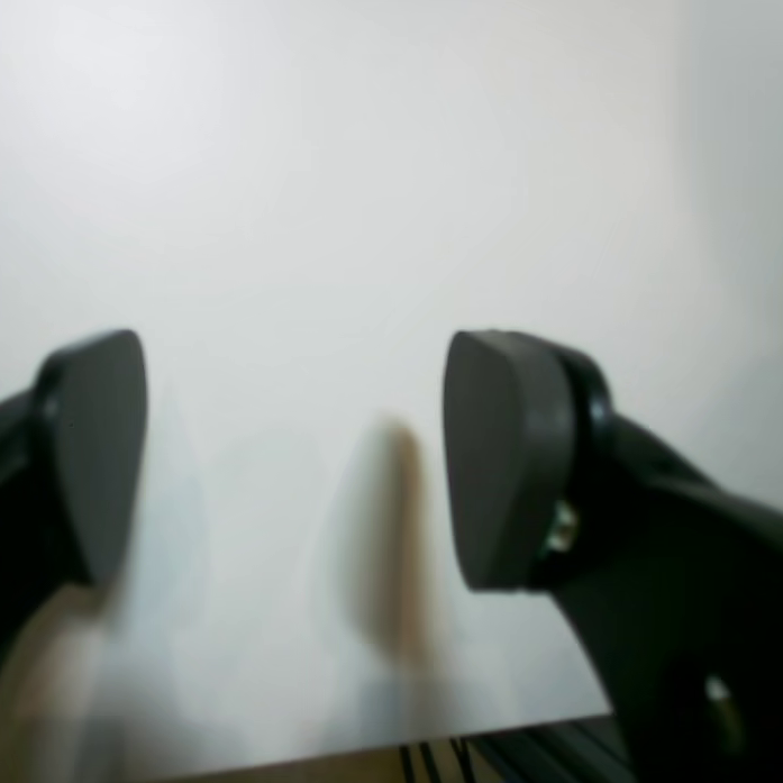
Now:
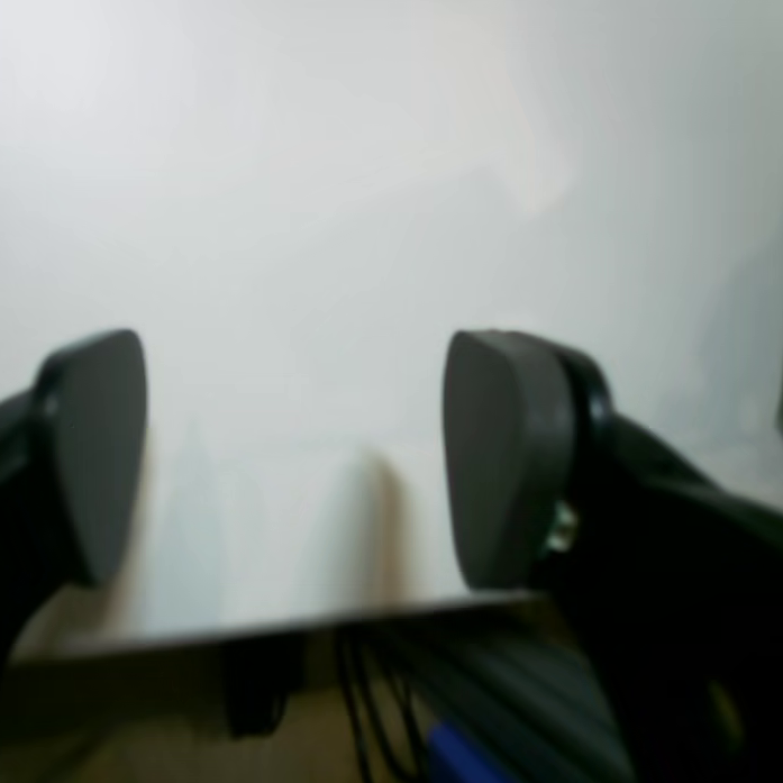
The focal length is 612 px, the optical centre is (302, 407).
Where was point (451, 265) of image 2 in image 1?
hidden
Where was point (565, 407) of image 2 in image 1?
on the gripper
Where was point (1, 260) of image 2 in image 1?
[176, 399]
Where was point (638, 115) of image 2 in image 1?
[777, 231]
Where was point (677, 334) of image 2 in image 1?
out of view
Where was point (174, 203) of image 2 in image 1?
[336, 339]
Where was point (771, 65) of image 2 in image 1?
out of view
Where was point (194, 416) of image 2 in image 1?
[345, 543]
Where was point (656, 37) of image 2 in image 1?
out of view
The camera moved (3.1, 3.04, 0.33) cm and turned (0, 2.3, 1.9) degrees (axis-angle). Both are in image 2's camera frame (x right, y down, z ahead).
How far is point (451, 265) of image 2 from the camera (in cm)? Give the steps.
In image 1: hidden, so can't triangulate
Estimated depth ≈ 16.3 cm
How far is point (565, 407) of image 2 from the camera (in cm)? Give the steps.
In image 1: it moves with the camera, so can't triangulate
Estimated depth ≈ 7.4 cm
